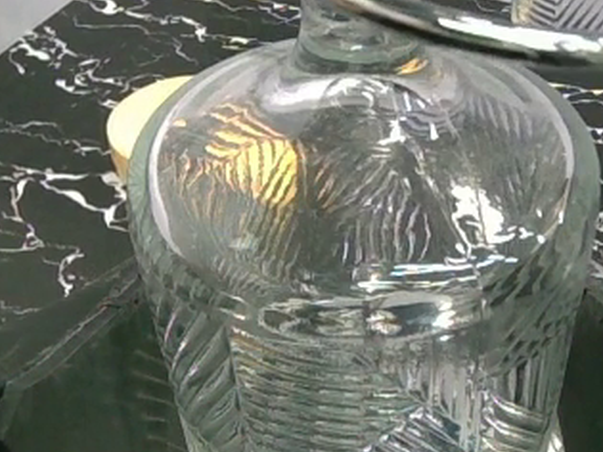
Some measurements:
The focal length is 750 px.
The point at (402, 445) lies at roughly 10 centimetres from the camera.
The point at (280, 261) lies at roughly 9 centimetres from the camera.
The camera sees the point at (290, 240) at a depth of 9 centimetres.
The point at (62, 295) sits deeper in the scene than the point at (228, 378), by 39 centimetres.
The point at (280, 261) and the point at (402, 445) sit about 3 centimetres from each other.
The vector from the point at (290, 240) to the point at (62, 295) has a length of 42 centimetres.
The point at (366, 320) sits 9 centimetres from the camera.
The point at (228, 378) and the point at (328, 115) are 4 centimetres apart.
